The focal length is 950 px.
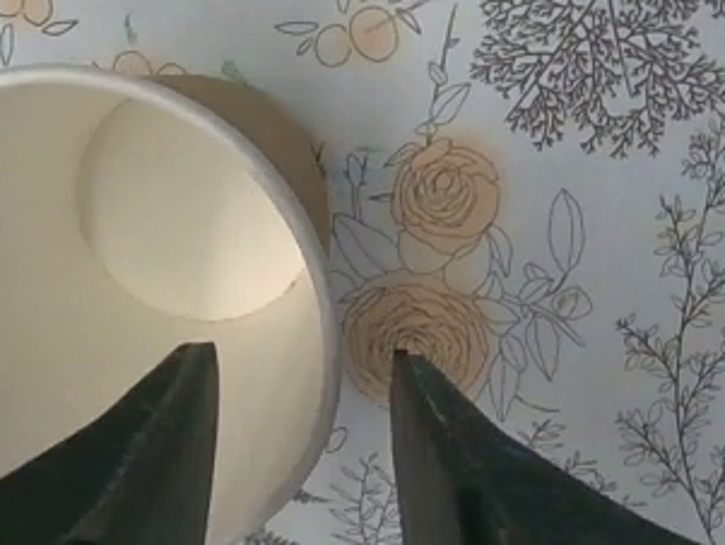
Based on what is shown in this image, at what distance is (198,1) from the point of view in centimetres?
22.3

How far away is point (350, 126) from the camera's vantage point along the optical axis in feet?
0.754

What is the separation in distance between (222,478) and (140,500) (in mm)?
94

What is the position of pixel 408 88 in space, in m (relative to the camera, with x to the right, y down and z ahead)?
(0.011, -0.044, 0.225)

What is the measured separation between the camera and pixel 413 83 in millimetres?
224

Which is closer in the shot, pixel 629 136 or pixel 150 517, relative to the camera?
pixel 150 517

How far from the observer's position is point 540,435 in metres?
0.253

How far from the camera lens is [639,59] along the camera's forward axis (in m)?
0.217

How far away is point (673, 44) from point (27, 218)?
14.9 cm

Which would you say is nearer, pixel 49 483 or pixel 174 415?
pixel 49 483

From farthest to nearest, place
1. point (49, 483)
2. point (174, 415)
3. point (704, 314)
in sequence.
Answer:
point (704, 314)
point (174, 415)
point (49, 483)

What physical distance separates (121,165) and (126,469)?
14.8 centimetres

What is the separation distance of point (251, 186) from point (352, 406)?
67mm

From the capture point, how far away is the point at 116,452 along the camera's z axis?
98 millimetres

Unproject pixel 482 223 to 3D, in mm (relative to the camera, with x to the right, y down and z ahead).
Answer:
(29, -12, 234)

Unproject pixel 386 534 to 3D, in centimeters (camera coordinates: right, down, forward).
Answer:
(0.7, 7.4, 26.9)

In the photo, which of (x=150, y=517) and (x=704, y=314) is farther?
(x=704, y=314)

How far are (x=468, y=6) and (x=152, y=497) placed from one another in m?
0.155

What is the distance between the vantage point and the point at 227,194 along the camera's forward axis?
0.232 m

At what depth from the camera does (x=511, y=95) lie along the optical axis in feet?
0.731

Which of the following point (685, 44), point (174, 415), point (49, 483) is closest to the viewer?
point (49, 483)

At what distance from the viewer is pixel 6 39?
0.759 feet

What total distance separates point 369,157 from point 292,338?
0.161 feet
